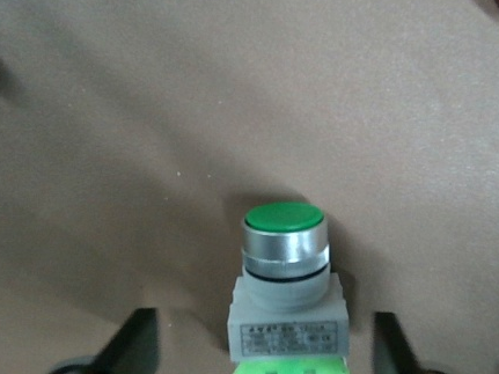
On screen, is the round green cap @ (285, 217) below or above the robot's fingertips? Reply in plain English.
The round green cap @ (285, 217) appears above the robot's fingertips in the image.

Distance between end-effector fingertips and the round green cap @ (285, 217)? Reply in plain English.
From the fingertips, the distance to the round green cap @ (285, 217) comes to 6 centimetres.

